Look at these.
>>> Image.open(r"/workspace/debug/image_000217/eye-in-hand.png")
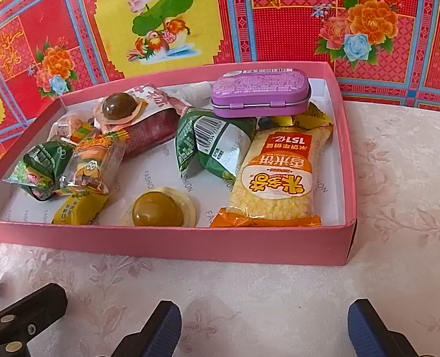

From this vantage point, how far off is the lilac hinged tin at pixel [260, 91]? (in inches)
6.2 in

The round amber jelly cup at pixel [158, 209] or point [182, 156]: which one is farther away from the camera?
point [182, 156]

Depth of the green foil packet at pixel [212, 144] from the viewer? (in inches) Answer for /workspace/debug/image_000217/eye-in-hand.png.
6.6 in

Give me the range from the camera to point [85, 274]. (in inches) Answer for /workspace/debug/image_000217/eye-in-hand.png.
5.9 in

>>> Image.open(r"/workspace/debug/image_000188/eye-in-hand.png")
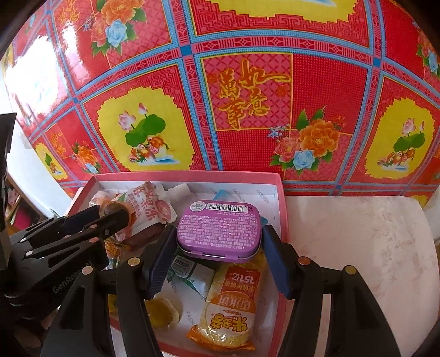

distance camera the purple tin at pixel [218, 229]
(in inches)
4.3 in

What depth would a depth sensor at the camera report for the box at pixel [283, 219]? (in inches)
5.2 in

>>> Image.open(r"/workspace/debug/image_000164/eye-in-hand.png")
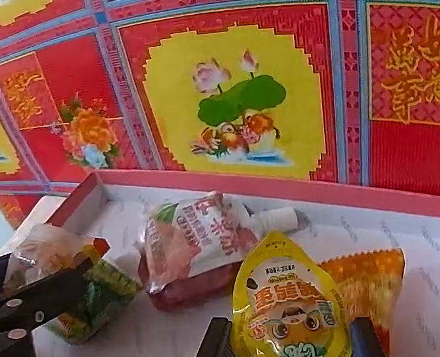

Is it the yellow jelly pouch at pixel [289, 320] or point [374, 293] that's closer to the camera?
the yellow jelly pouch at pixel [289, 320]

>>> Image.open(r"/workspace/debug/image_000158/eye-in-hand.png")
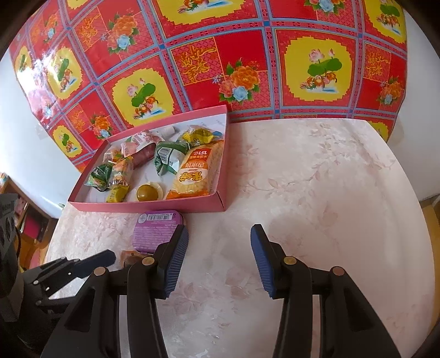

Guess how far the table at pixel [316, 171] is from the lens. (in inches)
6.7 in

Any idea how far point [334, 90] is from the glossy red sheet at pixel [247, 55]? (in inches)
5.8 in

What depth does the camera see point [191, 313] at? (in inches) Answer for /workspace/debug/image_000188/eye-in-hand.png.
4.4 in

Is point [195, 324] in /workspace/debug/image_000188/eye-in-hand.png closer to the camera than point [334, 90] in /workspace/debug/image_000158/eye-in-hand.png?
yes

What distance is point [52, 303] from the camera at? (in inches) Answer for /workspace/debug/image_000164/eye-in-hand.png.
6.2 in

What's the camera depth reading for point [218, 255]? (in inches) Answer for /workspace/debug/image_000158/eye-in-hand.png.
5.6 in

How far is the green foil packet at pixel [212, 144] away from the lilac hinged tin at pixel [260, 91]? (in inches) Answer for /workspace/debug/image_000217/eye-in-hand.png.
1.6 in

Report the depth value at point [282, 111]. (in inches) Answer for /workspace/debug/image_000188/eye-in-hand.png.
4.6 in

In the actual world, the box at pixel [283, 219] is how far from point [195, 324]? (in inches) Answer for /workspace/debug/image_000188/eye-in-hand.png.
4.6 in

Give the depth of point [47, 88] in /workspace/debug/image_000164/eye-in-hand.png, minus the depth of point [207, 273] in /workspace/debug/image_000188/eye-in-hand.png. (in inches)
6.5 in

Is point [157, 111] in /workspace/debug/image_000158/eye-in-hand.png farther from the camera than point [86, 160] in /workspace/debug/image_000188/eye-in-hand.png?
yes

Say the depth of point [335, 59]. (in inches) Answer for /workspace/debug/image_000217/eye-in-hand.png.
8.6 in

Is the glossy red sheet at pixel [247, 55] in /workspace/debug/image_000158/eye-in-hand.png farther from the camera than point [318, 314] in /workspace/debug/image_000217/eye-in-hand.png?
yes

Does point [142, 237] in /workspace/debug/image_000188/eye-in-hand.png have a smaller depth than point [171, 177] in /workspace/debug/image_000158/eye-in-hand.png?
yes

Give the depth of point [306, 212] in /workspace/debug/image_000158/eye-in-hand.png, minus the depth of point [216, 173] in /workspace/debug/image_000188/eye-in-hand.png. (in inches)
-1.3 in

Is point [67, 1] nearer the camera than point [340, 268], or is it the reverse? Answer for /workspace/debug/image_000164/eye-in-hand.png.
point [340, 268]

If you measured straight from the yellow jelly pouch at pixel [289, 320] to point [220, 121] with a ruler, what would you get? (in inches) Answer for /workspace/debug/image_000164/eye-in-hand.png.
6.3 in

